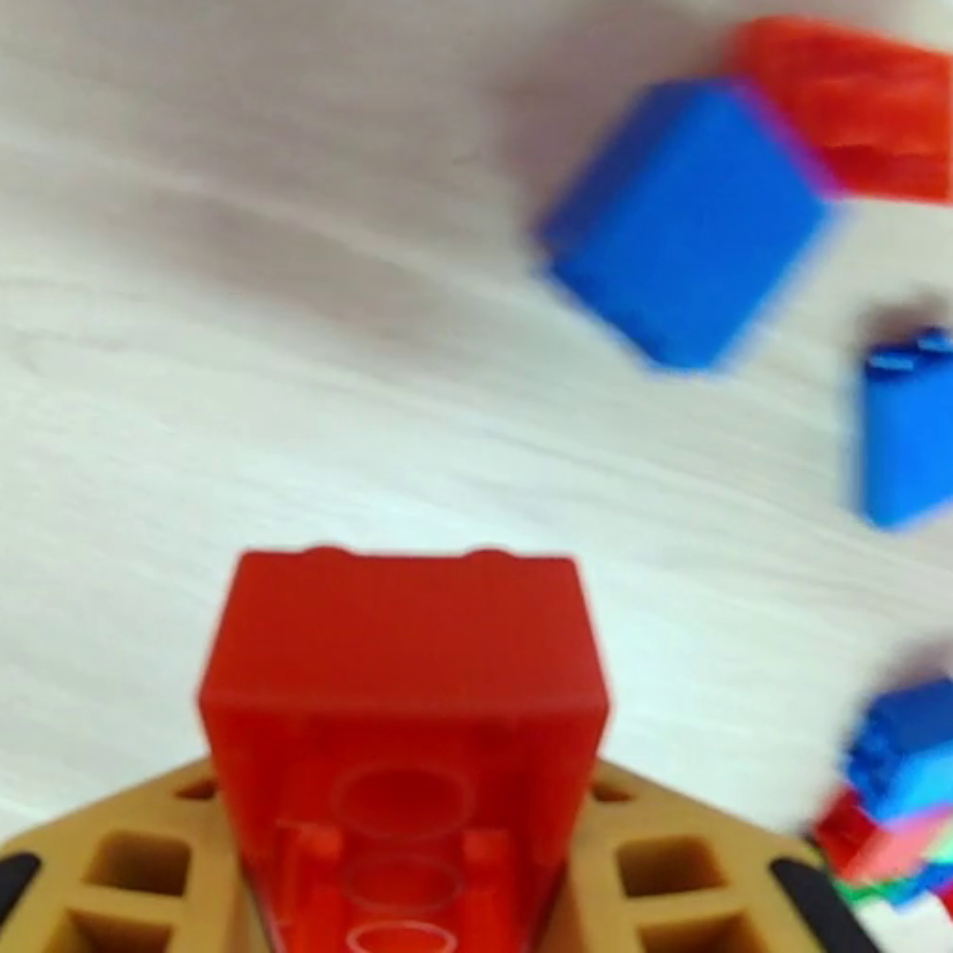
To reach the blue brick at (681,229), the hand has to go right.
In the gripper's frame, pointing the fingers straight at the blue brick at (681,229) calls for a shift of 4 cm right and 6 cm up.
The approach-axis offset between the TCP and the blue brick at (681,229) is 5 cm.
